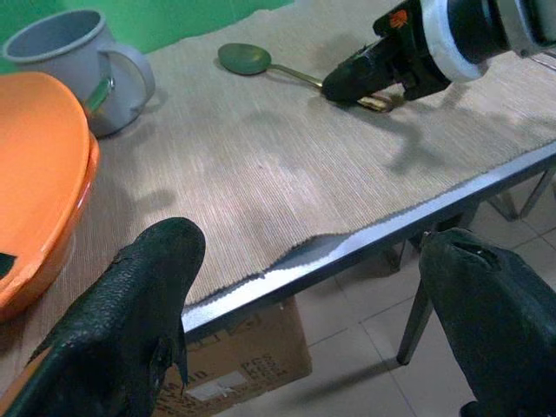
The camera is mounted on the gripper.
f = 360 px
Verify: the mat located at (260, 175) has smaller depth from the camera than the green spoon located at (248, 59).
yes
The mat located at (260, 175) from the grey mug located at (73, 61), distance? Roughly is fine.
around 16 centimeters
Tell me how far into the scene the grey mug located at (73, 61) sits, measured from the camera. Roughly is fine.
around 24 centimeters
